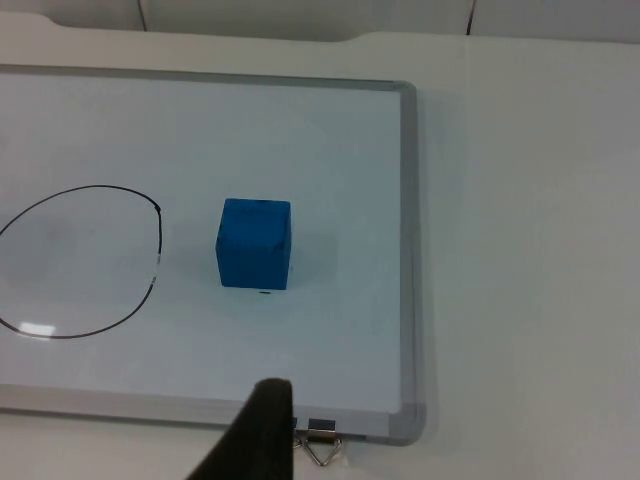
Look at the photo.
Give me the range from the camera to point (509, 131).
0.588 m.
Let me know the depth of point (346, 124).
0.590 m.
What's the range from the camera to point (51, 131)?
0.593 m.
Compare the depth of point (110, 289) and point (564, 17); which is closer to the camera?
Point (110, 289).
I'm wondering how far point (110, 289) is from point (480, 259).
0.291 m.
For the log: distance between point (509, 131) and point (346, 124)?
0.156 m.
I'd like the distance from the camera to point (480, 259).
0.489 m.
